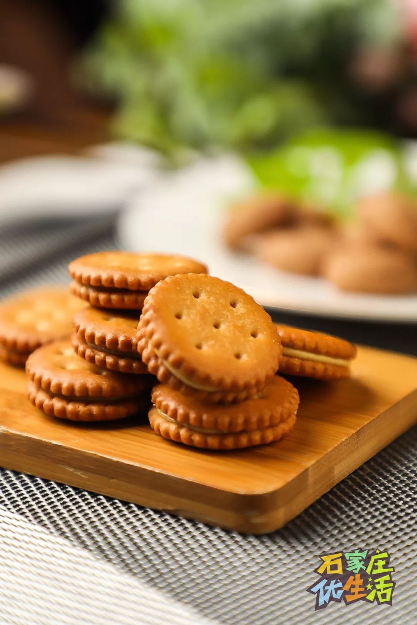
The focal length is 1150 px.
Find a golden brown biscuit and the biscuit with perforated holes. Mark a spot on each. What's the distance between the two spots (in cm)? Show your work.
Golden brown biscuit: pixel (217, 438), depth ≈ 35.7 cm
Biscuit with perforated holes: pixel (208, 338), depth ≈ 35.7 cm
Offset across the image ≈ 3.1 cm
Depth offset = 35.7 - 35.7 = 0.0 cm
Distance = √(offset across the image² + depth offset²) = √(3.1² + 0.0²) = 3.1 cm
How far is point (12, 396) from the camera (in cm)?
40.1
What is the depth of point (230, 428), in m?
0.35
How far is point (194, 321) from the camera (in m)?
0.36
